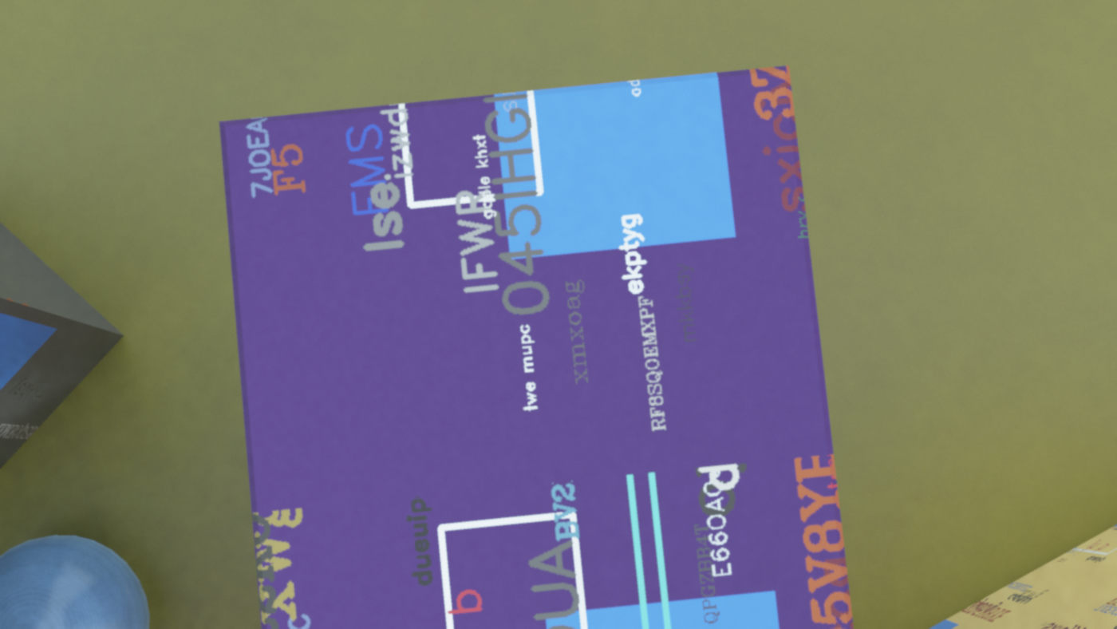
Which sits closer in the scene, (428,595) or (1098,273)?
(428,595)

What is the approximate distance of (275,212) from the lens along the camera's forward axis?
20.1cm

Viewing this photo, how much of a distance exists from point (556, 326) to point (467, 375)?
0.040 ft

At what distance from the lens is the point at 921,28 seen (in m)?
0.388

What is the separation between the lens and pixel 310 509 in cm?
19.8

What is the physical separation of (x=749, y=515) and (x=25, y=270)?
0.670ft

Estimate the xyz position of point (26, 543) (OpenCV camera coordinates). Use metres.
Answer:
(-0.112, 0.048, 0.354)

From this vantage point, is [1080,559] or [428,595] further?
[1080,559]

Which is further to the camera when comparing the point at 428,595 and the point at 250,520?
the point at 250,520

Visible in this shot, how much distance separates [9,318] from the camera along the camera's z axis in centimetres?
30.7

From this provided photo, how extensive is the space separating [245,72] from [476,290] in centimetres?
20.4

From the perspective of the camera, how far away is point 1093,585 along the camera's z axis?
333mm

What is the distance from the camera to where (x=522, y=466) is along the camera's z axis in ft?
0.650

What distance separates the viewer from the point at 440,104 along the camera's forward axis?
0.202 m

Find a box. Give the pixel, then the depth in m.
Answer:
(535, 361), 0.199 m

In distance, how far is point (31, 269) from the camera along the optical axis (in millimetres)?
356

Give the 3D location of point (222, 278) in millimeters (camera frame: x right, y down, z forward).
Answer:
(-77, -8, 383)

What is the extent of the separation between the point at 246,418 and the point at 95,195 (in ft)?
0.662
